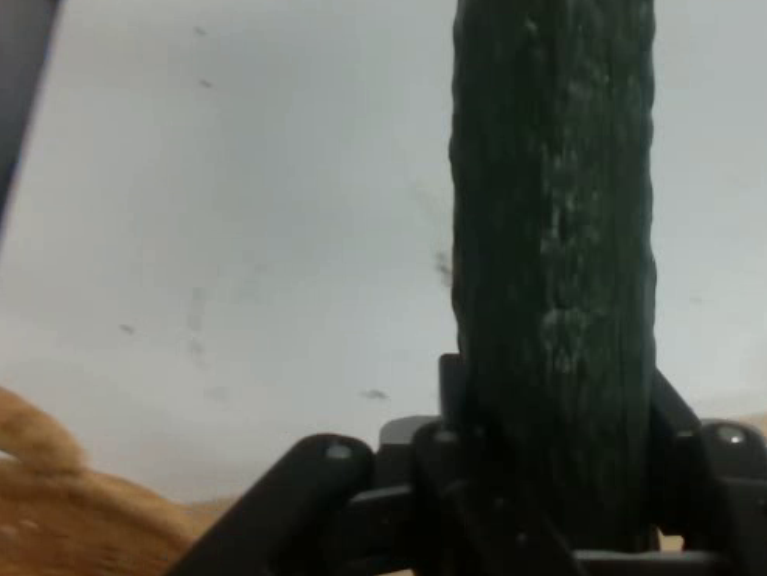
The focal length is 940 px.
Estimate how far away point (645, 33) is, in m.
0.141
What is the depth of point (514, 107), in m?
0.137
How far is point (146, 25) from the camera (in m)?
0.490
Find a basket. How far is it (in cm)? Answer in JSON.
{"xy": [30, 531], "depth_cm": 34.1}
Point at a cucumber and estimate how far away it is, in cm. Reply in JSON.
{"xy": [555, 275], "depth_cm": 13.6}
